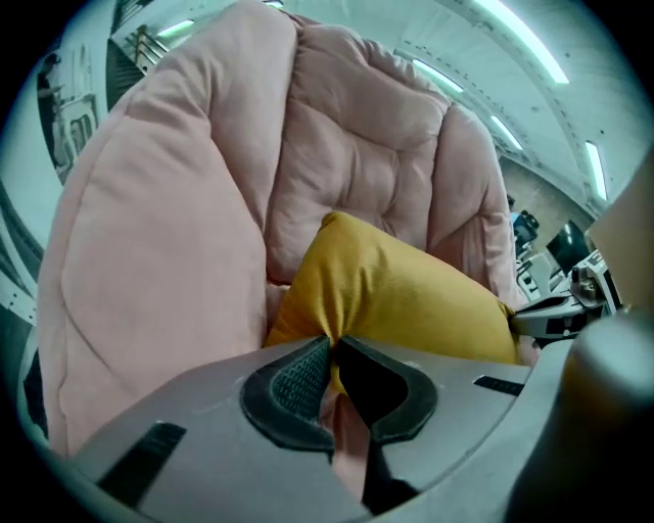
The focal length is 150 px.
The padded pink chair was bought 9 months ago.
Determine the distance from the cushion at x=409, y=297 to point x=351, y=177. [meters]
0.228 m

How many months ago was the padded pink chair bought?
9 months ago

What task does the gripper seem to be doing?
It seems to be picking up or placing a pillow on a padded chair.

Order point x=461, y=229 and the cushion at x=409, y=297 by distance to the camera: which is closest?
the cushion at x=409, y=297

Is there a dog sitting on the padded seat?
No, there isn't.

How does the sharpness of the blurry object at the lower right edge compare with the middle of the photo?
The object at the lower right edge is out of focus, while the middle of the photo is fairly sharp.

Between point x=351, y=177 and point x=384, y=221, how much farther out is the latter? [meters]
0.056 m

